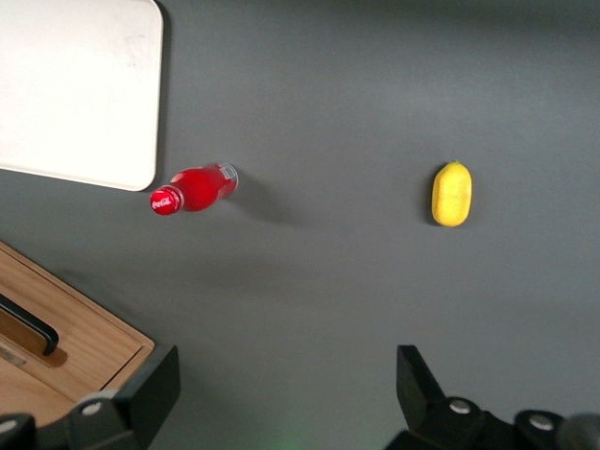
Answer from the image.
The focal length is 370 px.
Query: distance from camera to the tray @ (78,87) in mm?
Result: about 525 mm
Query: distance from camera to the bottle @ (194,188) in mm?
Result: about 410 mm
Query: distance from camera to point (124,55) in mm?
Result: about 509 mm
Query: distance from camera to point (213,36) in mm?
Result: about 494 mm
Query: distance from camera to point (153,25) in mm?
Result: about 496 mm
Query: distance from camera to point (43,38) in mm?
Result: about 514 mm
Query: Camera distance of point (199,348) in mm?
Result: about 609 mm
